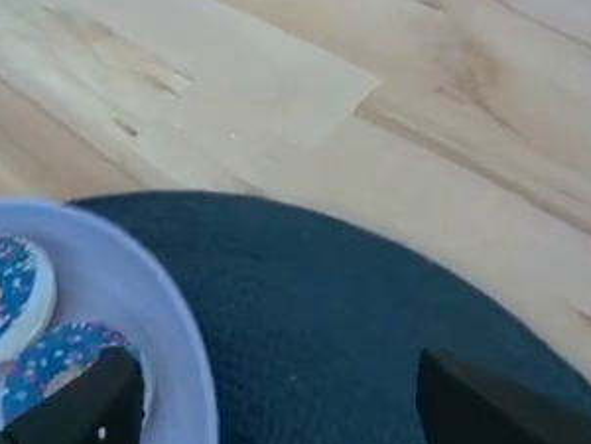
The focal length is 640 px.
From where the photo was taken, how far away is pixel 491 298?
0.673ft

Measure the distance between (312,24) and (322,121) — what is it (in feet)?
0.186

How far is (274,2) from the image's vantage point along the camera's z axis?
306 millimetres

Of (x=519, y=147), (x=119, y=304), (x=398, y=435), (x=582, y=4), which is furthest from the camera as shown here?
(x=582, y=4)

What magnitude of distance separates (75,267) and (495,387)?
17.2cm

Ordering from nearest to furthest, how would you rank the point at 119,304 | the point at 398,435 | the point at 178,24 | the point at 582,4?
the point at 398,435 < the point at 119,304 < the point at 582,4 < the point at 178,24

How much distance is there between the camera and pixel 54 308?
0.221m

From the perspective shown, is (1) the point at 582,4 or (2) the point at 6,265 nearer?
(2) the point at 6,265

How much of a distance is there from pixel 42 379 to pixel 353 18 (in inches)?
7.80

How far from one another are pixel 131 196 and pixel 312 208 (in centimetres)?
7.3

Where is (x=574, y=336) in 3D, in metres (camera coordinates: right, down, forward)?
(0.081, 0.034, 0.198)

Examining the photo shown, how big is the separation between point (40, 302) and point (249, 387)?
78 mm

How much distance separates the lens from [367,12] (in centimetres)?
29.0

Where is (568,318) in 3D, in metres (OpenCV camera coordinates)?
(0.081, 0.029, 0.201)

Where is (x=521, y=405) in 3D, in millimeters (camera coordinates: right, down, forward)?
(29, 24, 85)

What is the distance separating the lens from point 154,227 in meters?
0.242

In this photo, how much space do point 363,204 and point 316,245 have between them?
0.081ft

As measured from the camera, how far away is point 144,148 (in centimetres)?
27.0

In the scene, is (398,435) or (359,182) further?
(359,182)

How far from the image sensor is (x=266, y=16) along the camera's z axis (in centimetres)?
30.0

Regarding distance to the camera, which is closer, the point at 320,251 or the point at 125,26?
the point at 320,251

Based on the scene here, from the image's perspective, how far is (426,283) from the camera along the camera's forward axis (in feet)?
0.693

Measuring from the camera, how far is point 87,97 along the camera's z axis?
29.4 cm
